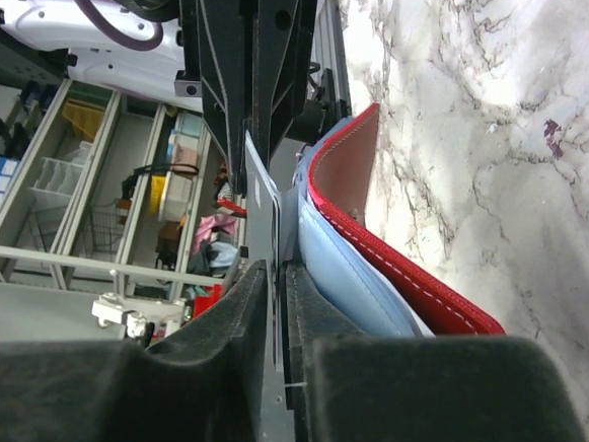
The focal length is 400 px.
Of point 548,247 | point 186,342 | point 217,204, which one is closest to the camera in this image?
point 186,342

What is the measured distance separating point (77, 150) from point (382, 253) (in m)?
2.82

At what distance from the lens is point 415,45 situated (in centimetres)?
38.2

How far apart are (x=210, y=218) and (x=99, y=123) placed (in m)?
1.04

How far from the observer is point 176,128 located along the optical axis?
2763 millimetres

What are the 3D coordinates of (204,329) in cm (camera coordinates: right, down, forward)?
(-1.9, 2.3, 8.4)

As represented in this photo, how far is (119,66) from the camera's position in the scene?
45.1 cm

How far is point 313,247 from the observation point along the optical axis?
0.416 feet

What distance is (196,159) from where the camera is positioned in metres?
2.65

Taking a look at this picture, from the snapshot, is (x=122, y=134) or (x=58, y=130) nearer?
(x=58, y=130)

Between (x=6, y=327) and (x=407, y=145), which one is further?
(x=6, y=327)

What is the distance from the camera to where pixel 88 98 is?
8.806 feet

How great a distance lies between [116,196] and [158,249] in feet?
1.39

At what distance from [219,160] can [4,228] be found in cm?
144.9

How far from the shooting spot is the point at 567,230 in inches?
7.84

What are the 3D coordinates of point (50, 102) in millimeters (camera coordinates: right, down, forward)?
(-1659, -802, 2655)

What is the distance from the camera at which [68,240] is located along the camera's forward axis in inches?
82.71

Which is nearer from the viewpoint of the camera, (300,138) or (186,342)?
(186,342)

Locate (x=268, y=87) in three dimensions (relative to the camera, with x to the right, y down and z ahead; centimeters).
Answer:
(-1.2, -6.1, 18.1)

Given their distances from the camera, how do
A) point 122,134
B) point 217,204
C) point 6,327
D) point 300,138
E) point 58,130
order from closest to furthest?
point 300,138
point 217,204
point 6,327
point 58,130
point 122,134

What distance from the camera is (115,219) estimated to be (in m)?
2.38

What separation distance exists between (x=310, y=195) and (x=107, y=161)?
2770mm

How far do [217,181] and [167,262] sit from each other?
30.06 inches
